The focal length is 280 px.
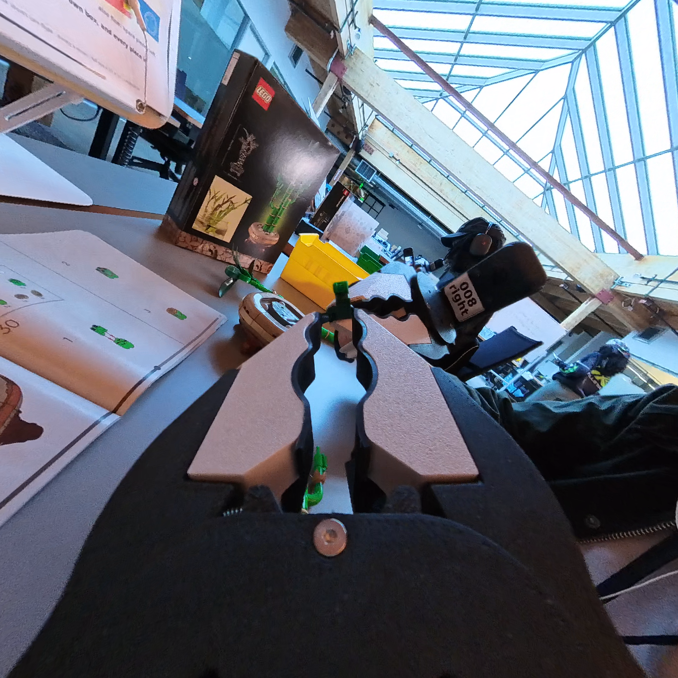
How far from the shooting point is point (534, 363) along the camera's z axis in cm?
405.7

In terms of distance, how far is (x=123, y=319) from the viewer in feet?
0.82

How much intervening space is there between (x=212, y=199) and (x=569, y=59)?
24.849 ft

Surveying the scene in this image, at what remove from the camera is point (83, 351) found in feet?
0.63

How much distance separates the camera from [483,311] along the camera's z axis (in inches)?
10.12

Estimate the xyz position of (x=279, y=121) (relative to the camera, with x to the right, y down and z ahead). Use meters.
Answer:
(-0.084, -0.310, 0.405)

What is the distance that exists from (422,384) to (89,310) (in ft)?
0.89

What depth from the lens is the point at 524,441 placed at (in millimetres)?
402

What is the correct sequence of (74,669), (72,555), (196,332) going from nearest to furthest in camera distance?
(74,669) < (72,555) < (196,332)

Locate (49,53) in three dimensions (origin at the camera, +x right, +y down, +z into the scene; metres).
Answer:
(-0.234, -0.231, 0.230)

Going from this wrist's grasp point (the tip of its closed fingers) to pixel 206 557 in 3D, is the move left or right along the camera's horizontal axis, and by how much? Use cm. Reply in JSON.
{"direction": "left", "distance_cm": 2.2}

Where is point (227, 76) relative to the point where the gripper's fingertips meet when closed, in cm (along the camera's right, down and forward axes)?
(-14.5, -32.8, 21.9)

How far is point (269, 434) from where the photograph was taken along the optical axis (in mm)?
73

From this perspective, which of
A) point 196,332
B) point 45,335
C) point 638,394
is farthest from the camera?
point 638,394

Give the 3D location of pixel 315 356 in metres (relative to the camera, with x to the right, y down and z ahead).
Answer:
(-0.036, 0.027, 0.435)

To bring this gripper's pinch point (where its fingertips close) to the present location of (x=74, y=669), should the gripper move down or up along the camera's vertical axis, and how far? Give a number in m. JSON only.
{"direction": "down", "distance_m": 0.058}

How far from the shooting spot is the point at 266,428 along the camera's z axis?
75mm

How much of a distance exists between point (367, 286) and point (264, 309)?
17.2 cm

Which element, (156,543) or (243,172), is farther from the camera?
(243,172)

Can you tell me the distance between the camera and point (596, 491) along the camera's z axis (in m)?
0.32

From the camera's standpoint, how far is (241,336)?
35.0cm

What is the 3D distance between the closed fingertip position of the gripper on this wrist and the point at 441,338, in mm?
131

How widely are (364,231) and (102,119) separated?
1.87 metres

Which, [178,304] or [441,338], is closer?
[441,338]

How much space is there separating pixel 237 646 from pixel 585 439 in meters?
0.48

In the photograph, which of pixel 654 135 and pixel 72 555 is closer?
pixel 72 555

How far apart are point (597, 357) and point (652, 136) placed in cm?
499.2
